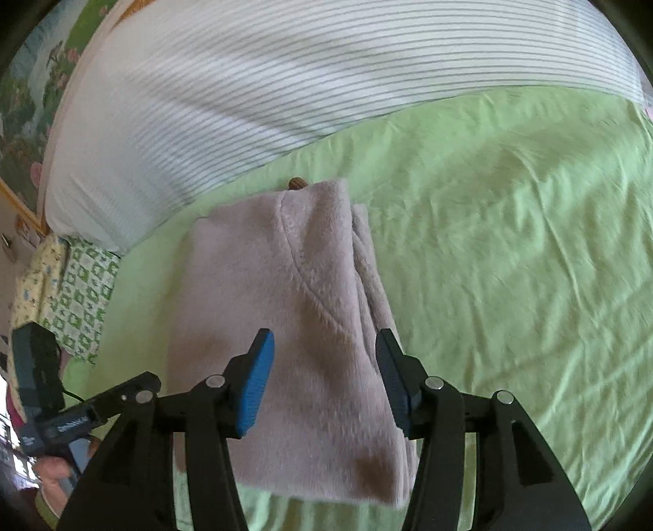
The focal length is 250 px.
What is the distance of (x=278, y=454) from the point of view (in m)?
0.123

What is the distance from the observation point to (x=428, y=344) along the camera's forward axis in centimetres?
16.1

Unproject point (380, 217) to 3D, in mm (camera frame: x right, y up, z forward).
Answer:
(52, 52, 232)

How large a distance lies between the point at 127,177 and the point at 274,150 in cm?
26.8

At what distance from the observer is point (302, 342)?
0.158 metres

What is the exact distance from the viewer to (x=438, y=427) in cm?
5.7

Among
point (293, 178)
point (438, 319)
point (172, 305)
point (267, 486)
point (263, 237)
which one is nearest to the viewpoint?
point (267, 486)

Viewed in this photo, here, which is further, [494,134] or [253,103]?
[253,103]

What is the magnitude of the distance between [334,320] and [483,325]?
0.332 ft

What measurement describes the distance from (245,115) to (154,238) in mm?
346

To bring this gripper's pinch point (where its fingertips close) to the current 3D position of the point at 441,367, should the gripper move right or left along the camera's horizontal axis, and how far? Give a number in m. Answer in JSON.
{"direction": "right", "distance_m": 0.077}

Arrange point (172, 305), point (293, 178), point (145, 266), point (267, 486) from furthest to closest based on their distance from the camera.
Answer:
point (145, 266) → point (172, 305) → point (293, 178) → point (267, 486)

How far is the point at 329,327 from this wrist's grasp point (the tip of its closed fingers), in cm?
2.5

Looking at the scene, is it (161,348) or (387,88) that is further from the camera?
(161,348)

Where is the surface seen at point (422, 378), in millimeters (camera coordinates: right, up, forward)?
(34, -38, 80)

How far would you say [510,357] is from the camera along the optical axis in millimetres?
124

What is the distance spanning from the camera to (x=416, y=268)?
0.189 metres

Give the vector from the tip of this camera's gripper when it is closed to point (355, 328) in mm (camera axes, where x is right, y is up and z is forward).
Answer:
(17, 2, 23)

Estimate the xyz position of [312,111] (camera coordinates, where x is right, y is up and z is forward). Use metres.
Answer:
(-0.016, 0.185, 0.247)

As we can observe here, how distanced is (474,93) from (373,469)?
36.8 centimetres

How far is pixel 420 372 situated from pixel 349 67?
0.281 metres

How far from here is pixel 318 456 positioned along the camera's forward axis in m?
0.118

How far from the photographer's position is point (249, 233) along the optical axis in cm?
23.1

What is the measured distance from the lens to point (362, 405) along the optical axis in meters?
0.125

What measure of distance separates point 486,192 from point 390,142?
11.4cm

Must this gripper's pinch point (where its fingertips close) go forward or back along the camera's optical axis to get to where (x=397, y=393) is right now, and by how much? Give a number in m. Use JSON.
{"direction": "back", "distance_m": 0.047}

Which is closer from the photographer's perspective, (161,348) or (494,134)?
(494,134)
